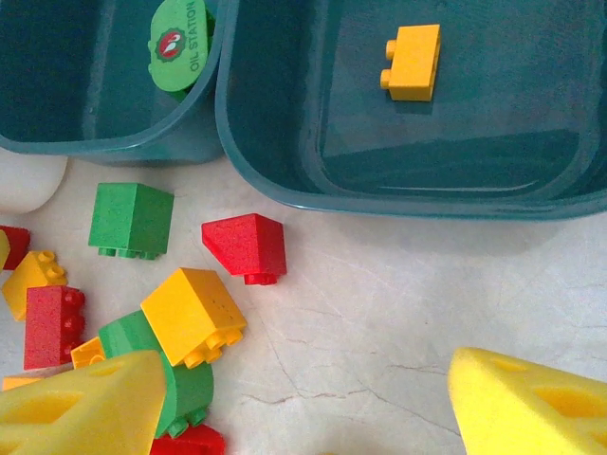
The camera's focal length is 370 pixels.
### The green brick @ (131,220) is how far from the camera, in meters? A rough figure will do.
about 0.21m

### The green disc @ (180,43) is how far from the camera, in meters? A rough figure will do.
about 0.21m

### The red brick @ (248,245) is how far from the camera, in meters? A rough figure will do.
about 0.18m

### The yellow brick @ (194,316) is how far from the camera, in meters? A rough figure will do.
about 0.18m

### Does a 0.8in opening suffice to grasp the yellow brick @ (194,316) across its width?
nope

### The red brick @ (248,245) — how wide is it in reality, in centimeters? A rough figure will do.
about 4cm

